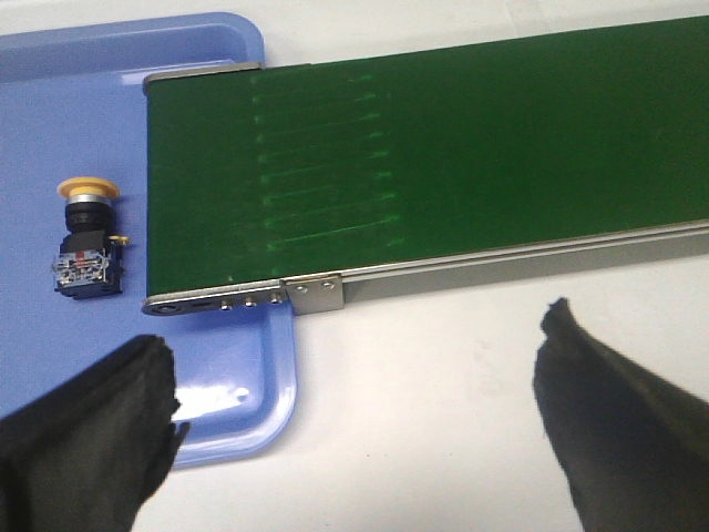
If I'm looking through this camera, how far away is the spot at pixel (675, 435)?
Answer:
Roughly 7 centimeters from the viewpoint.
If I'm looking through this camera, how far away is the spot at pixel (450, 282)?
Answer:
Roughly 36 centimeters from the viewpoint.
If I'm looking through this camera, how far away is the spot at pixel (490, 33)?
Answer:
Roughly 46 centimeters from the viewpoint.
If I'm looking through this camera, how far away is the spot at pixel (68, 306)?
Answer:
Roughly 37 centimeters from the viewpoint.
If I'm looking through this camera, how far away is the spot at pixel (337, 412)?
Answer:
Roughly 34 centimeters from the viewpoint.
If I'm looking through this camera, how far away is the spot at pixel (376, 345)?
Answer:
Roughly 36 centimeters from the viewpoint.
